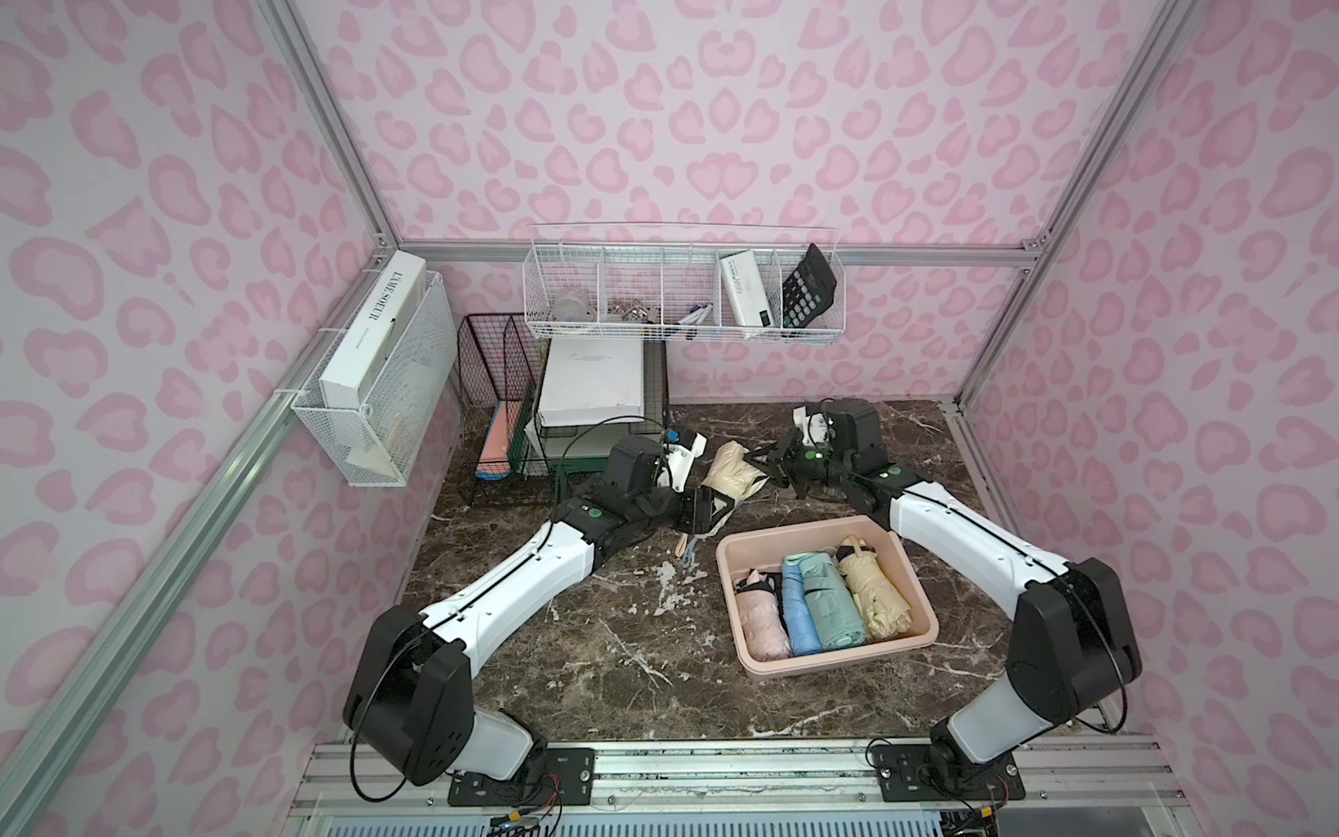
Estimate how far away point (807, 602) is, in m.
0.825
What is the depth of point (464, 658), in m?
0.427
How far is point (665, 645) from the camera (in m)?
0.873
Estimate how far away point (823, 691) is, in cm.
82.6
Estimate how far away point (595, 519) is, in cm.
60.5
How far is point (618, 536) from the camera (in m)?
0.610
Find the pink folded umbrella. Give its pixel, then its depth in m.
(766, 627), 0.816 m
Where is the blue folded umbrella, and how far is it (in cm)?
(804, 639), 79.3 cm
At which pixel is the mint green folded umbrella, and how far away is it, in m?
(836, 621), 0.768 m
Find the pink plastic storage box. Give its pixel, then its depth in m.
(813, 593), 0.824 m
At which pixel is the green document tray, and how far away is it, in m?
(570, 449), 0.696 m
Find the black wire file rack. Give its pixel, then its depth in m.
(517, 440), 1.076 m
